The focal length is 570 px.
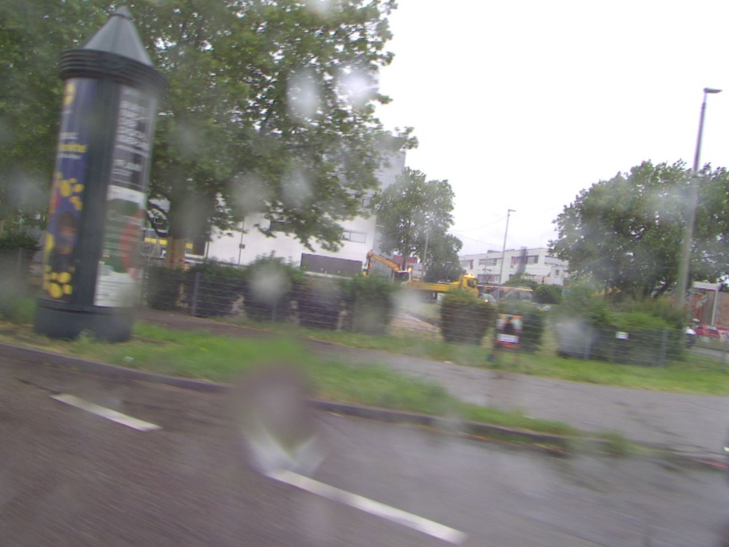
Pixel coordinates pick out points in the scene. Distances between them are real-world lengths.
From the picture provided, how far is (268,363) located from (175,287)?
35.7 feet

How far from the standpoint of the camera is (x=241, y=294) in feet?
58.7

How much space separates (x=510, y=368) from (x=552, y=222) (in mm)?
69770

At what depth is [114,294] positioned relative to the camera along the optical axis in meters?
8.97

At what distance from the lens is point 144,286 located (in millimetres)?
18529

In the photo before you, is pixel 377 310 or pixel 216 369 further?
pixel 377 310

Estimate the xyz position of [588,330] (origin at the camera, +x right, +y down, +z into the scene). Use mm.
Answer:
(7188, 1779, 18770)

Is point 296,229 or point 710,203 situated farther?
point 710,203

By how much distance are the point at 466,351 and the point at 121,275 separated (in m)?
9.89

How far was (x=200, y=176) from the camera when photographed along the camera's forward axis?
16737 mm

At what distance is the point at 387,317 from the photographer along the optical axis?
18.6 m

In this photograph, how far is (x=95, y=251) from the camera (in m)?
8.66

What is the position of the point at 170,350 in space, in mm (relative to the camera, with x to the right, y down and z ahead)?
(-2863, 1098, 8205)

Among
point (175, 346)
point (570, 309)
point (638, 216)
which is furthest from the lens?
point (638, 216)

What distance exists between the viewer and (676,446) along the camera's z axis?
8214 millimetres

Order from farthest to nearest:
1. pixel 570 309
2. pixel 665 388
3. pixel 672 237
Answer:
1. pixel 672 237
2. pixel 570 309
3. pixel 665 388

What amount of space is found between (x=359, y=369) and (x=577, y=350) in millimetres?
12342

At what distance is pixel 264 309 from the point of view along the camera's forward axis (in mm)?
17769

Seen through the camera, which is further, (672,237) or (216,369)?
(672,237)

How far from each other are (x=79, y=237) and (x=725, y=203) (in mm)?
75966

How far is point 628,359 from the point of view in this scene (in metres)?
19.2

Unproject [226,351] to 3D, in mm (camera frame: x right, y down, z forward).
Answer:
(-2216, 1209, 8966)

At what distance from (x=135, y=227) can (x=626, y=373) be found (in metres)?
13.1
